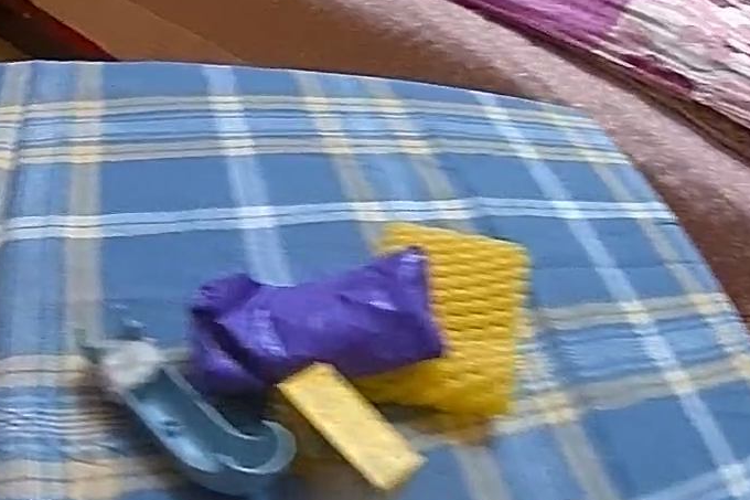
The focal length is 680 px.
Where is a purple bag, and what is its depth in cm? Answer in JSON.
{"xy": [368, 318], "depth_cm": 19.7}
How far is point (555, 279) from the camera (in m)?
0.271
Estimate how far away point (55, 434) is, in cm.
18.6
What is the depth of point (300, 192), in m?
0.279
